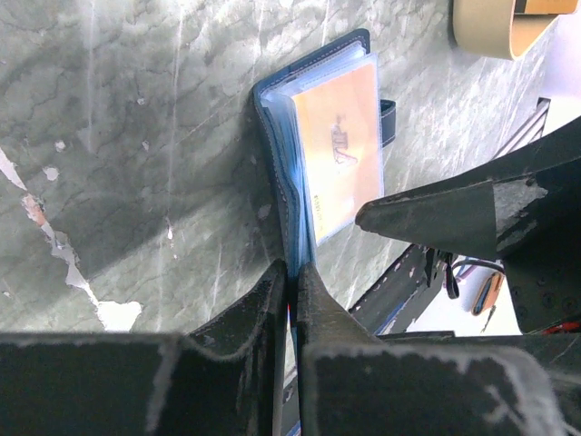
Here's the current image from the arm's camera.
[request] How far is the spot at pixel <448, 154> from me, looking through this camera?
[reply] Looking through the camera, the spot at pixel <448, 154> is about 35.5 cm away.
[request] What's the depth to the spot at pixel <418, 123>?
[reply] The distance from the camera to the spot at pixel <418, 123> is 28.7 cm.
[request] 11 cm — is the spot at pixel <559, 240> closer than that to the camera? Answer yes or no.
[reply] No
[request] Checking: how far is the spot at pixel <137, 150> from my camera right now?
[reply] The spot at pixel <137, 150> has a depth from the camera of 13.9 cm.
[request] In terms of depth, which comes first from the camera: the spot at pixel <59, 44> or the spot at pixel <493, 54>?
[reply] Between the spot at pixel <59, 44> and the spot at pixel <493, 54>, the one more in the foreground is the spot at pixel <59, 44>.
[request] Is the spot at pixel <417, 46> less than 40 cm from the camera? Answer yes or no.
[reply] Yes
